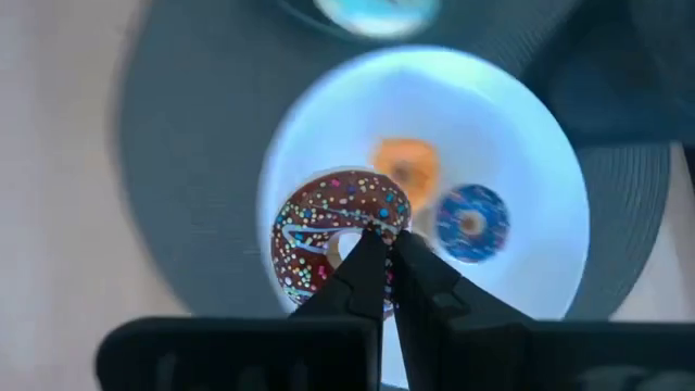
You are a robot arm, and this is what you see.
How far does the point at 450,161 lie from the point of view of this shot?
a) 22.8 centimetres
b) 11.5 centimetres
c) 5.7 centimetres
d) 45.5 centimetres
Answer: a)
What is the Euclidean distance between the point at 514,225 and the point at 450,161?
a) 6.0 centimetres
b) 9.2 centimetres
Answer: a)
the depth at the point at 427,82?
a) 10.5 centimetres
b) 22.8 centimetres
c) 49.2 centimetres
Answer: b)
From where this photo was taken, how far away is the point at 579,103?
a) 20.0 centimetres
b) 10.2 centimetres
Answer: a)
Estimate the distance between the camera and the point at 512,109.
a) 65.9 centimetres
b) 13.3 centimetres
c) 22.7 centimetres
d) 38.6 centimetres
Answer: c)
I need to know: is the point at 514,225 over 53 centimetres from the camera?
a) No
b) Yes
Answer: a)
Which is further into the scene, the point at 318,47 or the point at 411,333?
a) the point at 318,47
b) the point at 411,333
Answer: a)
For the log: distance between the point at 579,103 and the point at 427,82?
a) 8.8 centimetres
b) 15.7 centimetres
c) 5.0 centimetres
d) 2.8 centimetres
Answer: a)
